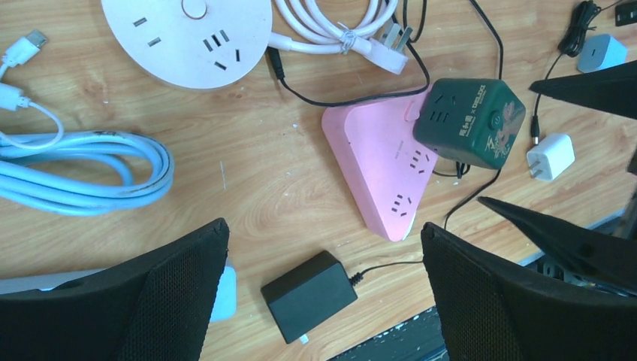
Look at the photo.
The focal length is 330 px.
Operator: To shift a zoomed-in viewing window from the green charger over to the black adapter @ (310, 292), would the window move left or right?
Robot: Left
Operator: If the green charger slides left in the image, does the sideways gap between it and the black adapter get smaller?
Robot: Yes
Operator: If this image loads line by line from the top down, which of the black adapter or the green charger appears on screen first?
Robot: The green charger
